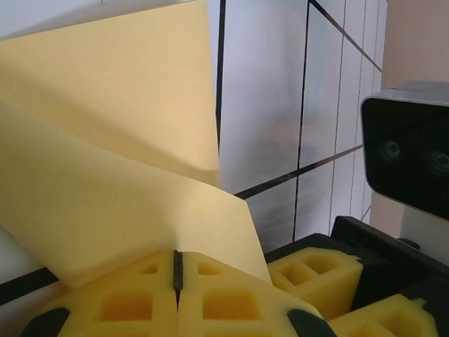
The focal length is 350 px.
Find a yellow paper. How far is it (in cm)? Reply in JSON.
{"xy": [90, 209], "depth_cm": 7.4}
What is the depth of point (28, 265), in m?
0.067
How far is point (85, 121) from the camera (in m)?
0.075
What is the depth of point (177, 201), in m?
0.093
